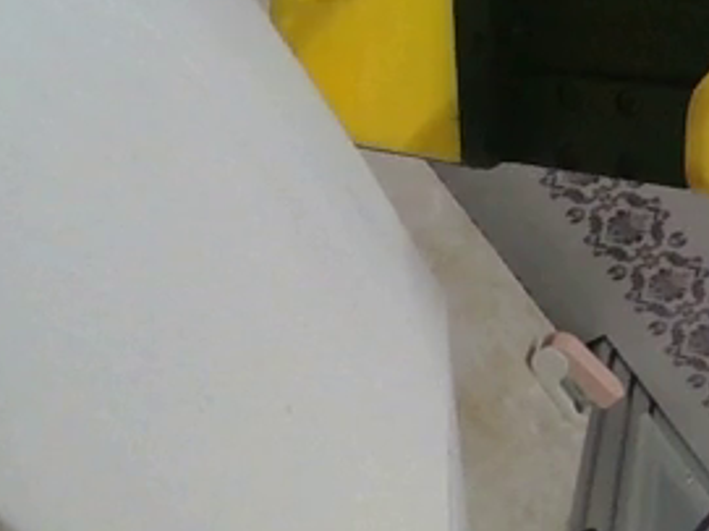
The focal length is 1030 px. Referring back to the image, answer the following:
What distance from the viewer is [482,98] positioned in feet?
0.81

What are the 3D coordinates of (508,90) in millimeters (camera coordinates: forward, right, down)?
(253, 38, -43)

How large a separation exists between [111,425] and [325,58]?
0.16 m

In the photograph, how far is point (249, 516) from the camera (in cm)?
5.8

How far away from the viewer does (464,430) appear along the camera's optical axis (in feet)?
2.00

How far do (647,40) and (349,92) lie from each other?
7.0 centimetres

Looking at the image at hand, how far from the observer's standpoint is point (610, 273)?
810 millimetres

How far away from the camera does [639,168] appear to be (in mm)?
235

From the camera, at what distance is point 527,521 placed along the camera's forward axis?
620 mm

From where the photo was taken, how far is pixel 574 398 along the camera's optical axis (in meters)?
0.72

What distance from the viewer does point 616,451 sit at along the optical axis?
0.76 metres

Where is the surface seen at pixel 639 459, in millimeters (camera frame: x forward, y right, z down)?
(779, 221, 150)

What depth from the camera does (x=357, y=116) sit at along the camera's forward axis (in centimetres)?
21.4

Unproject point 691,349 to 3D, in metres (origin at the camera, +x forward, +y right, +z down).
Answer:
(0.820, 0.276, 0.068)

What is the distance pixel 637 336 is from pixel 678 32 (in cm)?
63.9
